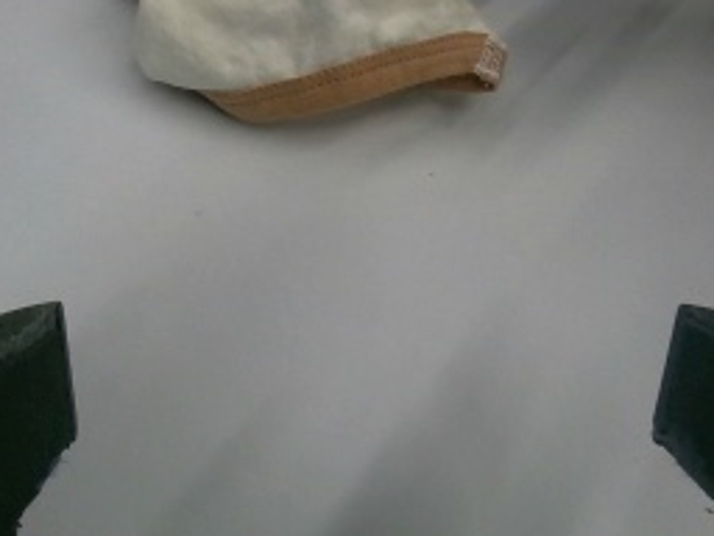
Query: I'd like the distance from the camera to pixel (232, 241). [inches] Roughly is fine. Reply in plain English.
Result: Pixel (232, 241) lies at roughly 6 in from the camera.
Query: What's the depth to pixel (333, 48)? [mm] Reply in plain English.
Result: Looking through the camera, pixel (333, 48) is about 168 mm away.
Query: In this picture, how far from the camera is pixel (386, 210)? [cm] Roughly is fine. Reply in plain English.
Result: From where the picture was taken, pixel (386, 210) is about 18 cm away.
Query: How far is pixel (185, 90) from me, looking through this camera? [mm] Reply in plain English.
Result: Relative to the camera, pixel (185, 90) sits at a depth of 193 mm.
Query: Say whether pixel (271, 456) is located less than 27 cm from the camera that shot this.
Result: yes
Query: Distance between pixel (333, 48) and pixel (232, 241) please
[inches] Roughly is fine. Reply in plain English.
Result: A straight line from pixel (333, 48) to pixel (232, 241) would be 2 in long.
